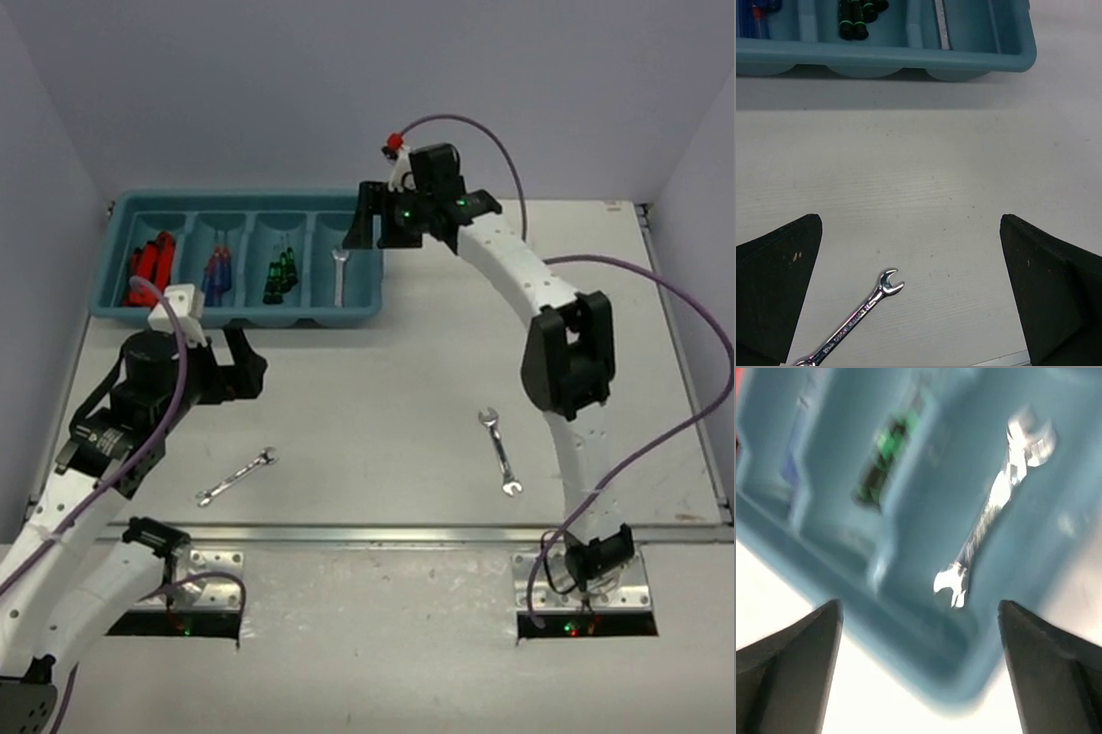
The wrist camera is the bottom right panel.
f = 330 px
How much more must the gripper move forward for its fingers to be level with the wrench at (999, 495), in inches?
5.8
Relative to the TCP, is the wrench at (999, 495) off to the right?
Yes.
